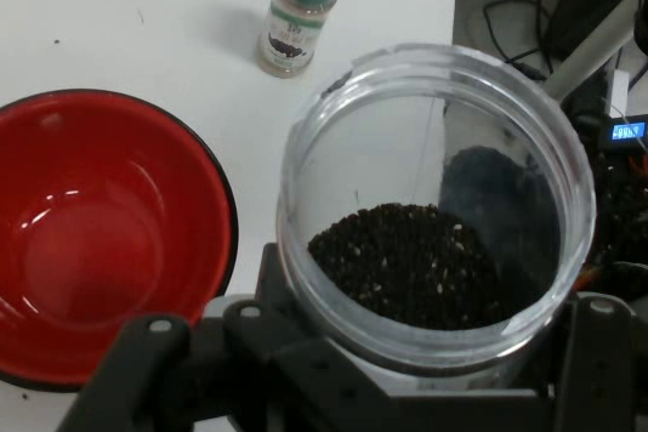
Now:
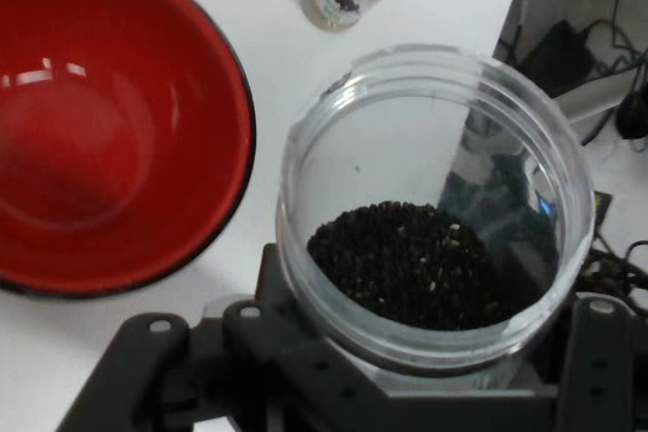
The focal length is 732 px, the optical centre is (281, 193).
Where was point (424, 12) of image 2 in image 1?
[373, 27]
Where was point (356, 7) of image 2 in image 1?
[299, 51]
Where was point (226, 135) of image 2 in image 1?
[208, 203]
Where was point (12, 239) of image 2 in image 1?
[63, 348]
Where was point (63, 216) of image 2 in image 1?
[104, 315]
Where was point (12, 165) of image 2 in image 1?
[51, 286]
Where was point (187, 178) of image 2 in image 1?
[192, 250]
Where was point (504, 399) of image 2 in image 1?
on the gripper
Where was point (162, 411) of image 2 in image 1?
on the gripper
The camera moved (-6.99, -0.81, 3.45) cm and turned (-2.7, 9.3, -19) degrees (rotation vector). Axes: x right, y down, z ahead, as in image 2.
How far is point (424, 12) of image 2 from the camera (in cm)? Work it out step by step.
In image 1: (373, 27)
Lens distortion: small
Corrected for the turn = (373, 27) rotated by (2.7, -9.3, 19) degrees = (311, 13)
Shift in x = 311 - 424 = -113 px
Pixels from centre = 311 - 281 = 30 px
Depth = (focal length × move right - pixels from centre × move ahead) / shift = (732 × (-6.99) - 30 × 3.45) / (-113) = (-5116.68 - 103.5) / (-113) = -5220.18 / (-113) = 46.2 cm
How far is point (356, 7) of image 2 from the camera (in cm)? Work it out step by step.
In image 1: (299, 51)
Lens distortion: small
Corrected for the turn = (299, 51) rotated by (2.7, -9.3, 19) degrees = (233, 9)
Shift in x = 233 - 356 = -123 px
Pixels from centre = 233 - 281 = -48 px
Depth = (focal length × move right - pixels from centre × move ahead) / shift = (732 × (-6.99) - (-48) × 3.45) / (-123) = (-5116.68 - (-165.6)) / (-123) = -4951.08 / (-123) = 40.3 cm
